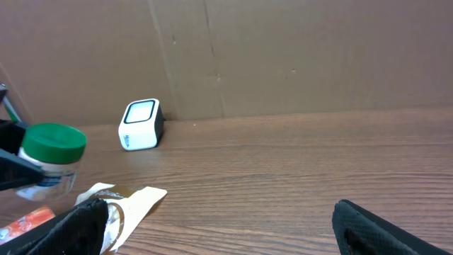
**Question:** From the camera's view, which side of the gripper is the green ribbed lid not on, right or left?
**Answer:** right

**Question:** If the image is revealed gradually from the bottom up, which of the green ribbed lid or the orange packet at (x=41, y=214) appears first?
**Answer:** the orange packet

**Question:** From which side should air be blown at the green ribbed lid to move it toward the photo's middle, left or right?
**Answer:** left

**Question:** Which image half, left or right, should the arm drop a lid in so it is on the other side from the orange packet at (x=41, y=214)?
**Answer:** right

